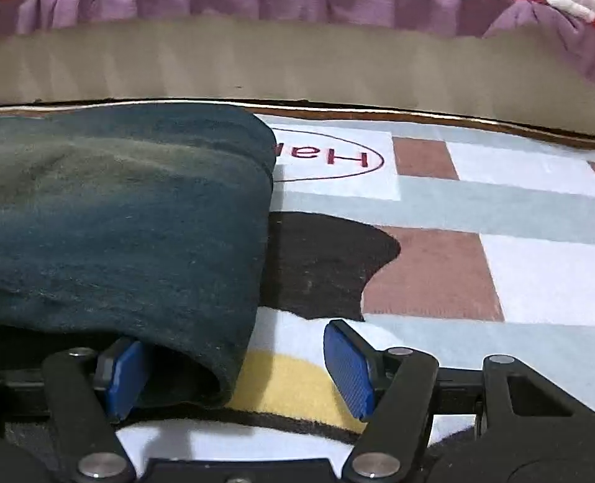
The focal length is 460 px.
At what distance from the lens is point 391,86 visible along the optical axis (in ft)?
1.288

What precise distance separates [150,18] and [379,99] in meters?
0.228

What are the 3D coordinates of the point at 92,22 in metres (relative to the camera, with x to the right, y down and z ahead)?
(-0.199, -0.220, 0.380)

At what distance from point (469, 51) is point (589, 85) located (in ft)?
0.424

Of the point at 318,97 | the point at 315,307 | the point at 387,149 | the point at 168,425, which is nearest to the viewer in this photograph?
the point at 168,425

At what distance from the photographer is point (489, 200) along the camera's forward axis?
0.280m

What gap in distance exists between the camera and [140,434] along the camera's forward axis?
14.5 cm

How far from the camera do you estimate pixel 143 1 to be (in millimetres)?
359

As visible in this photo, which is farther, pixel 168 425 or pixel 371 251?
pixel 371 251

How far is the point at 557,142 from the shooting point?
367mm

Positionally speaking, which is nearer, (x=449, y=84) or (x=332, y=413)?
(x=332, y=413)

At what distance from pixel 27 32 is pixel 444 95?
1.408 ft

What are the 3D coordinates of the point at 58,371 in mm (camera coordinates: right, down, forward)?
(-47, 27, 79)

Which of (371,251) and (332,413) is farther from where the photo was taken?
(371,251)

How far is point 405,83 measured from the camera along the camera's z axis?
0.388m

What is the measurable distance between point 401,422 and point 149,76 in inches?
16.74

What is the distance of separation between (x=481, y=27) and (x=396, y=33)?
76mm

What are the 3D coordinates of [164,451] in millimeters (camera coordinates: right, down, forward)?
(-43, 73, 139)

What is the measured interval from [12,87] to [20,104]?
24mm

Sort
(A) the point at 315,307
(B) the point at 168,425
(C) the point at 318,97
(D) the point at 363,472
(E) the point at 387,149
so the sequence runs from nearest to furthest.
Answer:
1. (D) the point at 363,472
2. (B) the point at 168,425
3. (A) the point at 315,307
4. (E) the point at 387,149
5. (C) the point at 318,97

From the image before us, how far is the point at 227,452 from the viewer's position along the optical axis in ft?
0.472

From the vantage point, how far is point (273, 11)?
0.356 metres

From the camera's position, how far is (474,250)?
23.9cm
